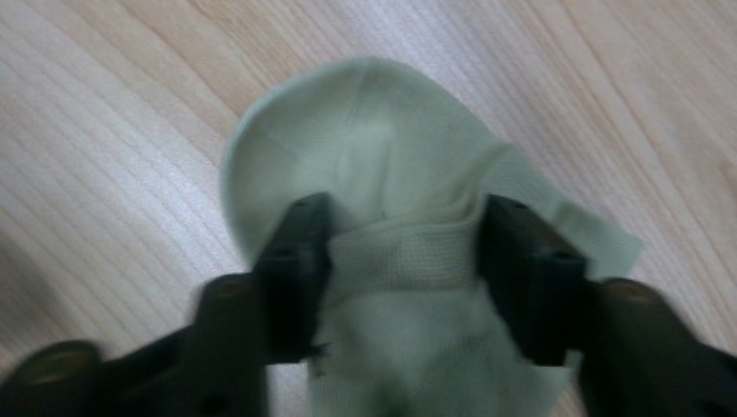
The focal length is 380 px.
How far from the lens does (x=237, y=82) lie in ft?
0.36

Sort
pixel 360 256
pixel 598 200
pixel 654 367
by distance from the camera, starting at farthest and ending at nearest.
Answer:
1. pixel 598 200
2. pixel 360 256
3. pixel 654 367

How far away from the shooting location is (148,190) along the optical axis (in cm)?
10.8

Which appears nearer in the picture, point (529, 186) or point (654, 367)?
point (654, 367)

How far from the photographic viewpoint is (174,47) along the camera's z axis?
109 mm

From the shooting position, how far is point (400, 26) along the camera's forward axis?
0.365 ft

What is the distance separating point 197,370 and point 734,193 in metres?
0.15

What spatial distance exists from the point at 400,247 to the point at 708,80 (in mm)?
110

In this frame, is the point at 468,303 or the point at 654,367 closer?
the point at 654,367

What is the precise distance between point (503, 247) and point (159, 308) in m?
0.10

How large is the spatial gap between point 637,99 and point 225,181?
4.86 inches

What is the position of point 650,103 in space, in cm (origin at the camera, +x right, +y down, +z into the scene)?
(8.6, -3.2, 11.4)

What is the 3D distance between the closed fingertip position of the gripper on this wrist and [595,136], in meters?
0.07

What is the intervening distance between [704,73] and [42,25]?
0.20m

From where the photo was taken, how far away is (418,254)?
0.09 metres

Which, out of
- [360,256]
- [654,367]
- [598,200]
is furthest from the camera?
[598,200]

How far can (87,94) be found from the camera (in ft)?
0.35

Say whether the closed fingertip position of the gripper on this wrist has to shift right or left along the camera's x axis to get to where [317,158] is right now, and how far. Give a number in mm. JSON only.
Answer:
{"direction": "left", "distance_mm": 21}

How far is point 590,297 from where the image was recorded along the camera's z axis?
0.228 feet

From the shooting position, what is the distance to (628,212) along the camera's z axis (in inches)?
4.47

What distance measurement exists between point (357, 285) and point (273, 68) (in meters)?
0.07

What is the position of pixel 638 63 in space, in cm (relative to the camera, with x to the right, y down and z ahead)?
(8.3, -4.4, 11.4)

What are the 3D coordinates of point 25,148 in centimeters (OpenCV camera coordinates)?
(-9.8, -1.7, 10.7)

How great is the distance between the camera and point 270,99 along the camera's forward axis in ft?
0.32

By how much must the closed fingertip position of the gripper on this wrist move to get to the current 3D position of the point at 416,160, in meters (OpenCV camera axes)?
(0.003, -0.018, -0.018)

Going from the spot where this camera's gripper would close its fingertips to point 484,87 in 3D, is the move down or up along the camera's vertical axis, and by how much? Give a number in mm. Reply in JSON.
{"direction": "up", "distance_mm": 42}
